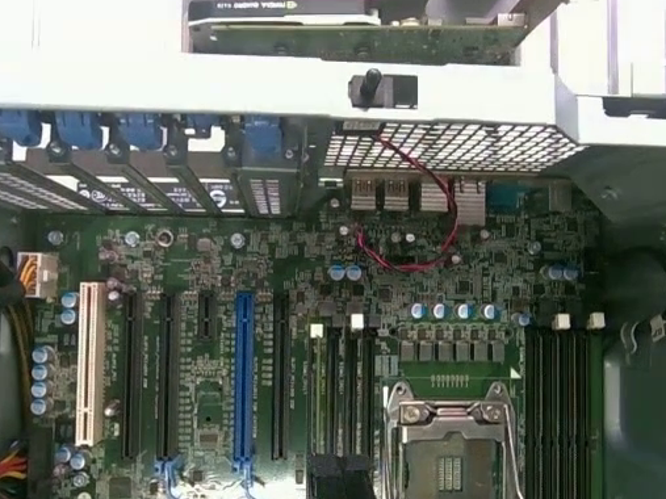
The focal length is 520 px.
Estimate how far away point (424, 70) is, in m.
0.15
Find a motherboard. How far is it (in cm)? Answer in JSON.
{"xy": [214, 351], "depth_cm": 28.9}
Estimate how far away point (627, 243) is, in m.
0.28
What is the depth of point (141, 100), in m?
0.14
